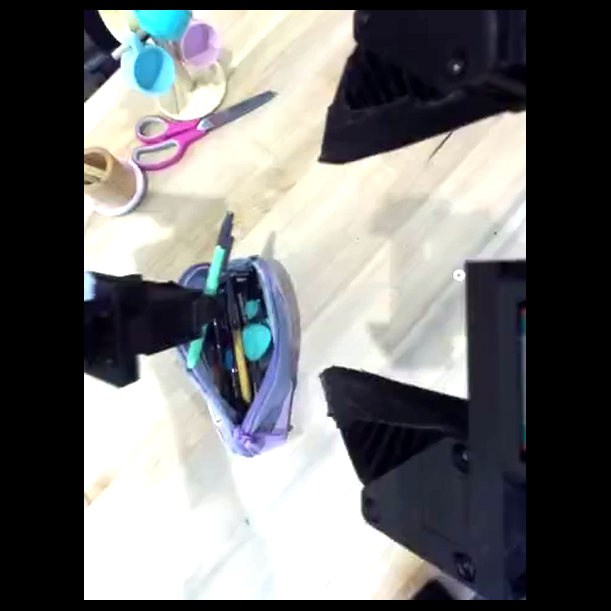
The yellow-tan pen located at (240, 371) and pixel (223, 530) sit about 18.0 cm from each other.
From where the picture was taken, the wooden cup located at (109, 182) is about 52.5 cm away.
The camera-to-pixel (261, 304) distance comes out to 52.6 cm.
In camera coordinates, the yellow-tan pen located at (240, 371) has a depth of 50.9 cm.
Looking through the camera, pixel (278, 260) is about 55.5 cm away.
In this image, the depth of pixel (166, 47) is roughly 51.1 cm.
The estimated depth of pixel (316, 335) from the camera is 54.0 cm.
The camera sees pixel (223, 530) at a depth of 52.6 cm.
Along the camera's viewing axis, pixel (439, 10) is 9.9 cm out.
